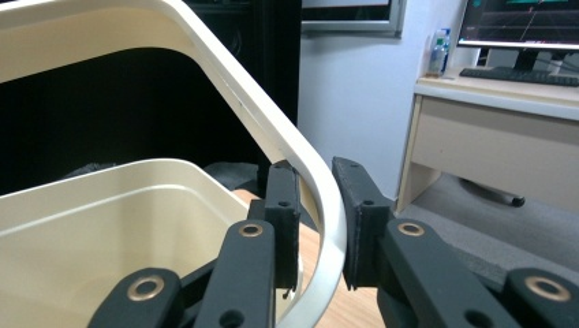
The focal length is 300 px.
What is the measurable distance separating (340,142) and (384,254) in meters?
1.746

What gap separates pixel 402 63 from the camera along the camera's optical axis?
137.0 centimetres

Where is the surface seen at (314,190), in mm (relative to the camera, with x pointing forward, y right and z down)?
(94, 8, 8)

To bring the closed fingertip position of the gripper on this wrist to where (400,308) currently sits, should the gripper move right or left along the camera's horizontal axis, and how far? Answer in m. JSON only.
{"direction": "right", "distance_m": 0.017}

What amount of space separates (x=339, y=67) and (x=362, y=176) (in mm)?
1640

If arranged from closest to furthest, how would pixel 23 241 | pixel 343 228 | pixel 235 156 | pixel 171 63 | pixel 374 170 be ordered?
pixel 343 228, pixel 23 241, pixel 171 63, pixel 374 170, pixel 235 156

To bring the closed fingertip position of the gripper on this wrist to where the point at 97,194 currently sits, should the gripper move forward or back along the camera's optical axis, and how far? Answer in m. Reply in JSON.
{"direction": "forward", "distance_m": 0.101}

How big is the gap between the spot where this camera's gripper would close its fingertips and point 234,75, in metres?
0.072

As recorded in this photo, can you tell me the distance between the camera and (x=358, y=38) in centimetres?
148.9

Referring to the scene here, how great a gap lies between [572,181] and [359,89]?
3.104 feet

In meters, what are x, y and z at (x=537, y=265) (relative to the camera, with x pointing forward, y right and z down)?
(1.289, 1.090, 0.447)

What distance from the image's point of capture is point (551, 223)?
1539mm

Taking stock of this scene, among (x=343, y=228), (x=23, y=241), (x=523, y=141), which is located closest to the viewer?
(x=343, y=228)

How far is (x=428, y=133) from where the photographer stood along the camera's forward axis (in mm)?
1410

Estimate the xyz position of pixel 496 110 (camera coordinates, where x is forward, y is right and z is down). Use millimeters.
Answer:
(1171, 828, -214)

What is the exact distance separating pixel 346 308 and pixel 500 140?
1.125m

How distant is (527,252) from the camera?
1.365 meters

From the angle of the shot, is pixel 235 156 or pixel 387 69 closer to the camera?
pixel 387 69

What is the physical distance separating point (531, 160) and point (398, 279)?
1.420 m

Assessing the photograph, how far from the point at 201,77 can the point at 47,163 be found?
76.9 centimetres

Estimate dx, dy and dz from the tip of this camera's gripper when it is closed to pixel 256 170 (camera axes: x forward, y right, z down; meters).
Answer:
(1.875, -0.226, 0.036)

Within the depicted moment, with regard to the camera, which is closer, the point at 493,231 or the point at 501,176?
the point at 501,176

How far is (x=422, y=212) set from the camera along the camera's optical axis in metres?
1.644

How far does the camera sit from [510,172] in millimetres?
1212

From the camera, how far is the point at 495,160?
1237mm

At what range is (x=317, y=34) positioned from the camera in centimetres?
165.9
